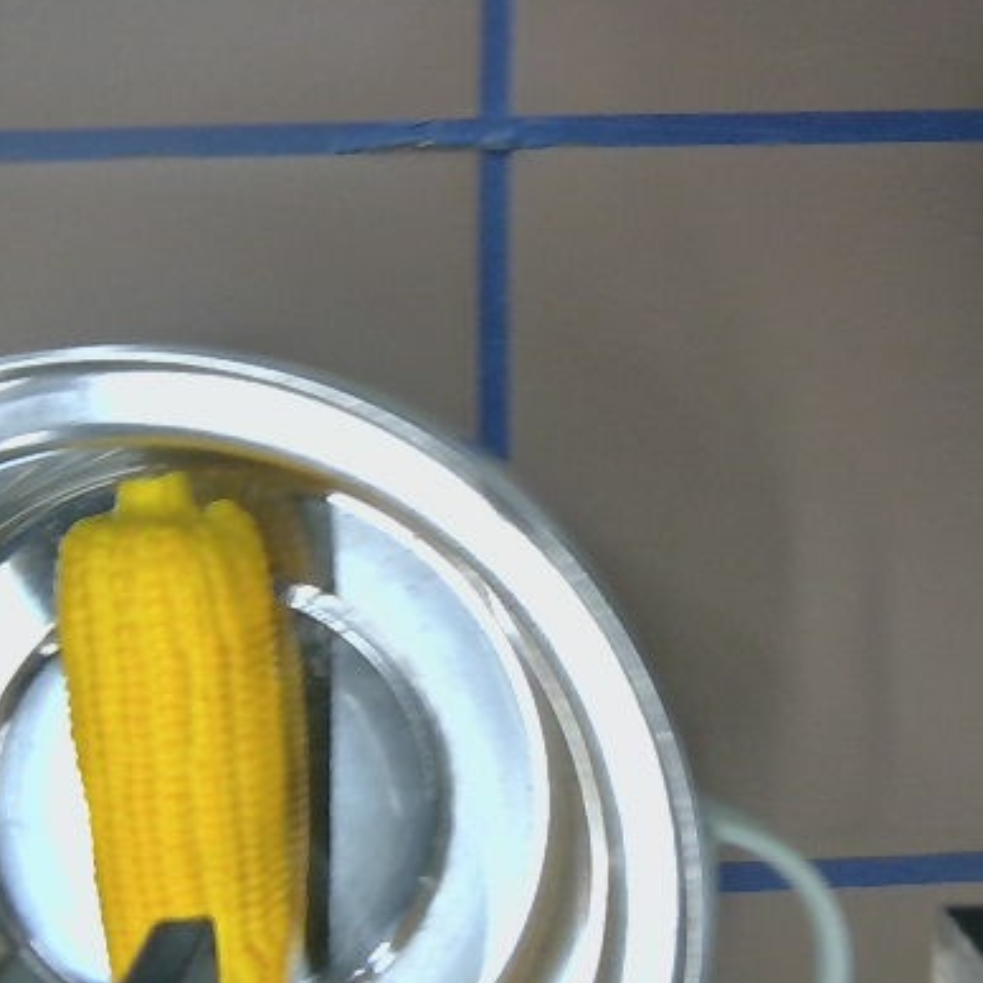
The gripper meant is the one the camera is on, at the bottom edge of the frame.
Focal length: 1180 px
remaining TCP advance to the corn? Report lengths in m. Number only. 0.134
